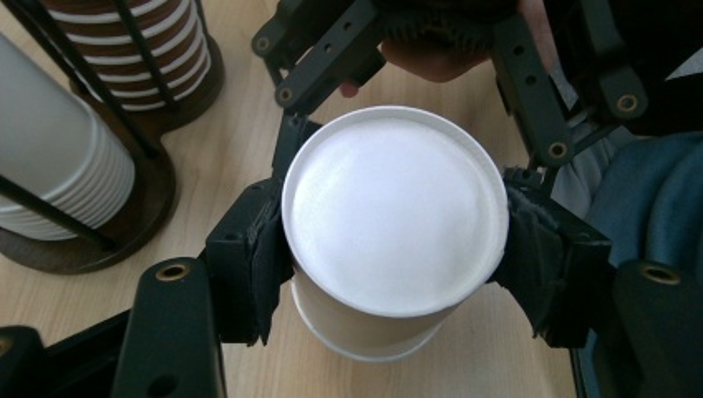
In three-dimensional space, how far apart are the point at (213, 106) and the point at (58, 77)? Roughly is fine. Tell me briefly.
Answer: approx 12 centimeters
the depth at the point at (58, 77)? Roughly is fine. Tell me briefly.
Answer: It's 27 centimeters away.
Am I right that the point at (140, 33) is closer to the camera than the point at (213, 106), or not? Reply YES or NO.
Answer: YES
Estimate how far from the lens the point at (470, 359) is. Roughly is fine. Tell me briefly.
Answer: Approximately 22 centimeters.
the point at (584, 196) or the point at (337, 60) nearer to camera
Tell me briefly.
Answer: It looks like the point at (337, 60) is nearer.
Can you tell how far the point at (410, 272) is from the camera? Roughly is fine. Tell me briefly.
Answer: Approximately 8 centimeters.
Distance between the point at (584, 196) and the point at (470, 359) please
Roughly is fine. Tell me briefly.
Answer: I'd say 15 centimeters.
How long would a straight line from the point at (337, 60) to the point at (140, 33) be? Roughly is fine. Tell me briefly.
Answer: It comes to 13 centimeters.
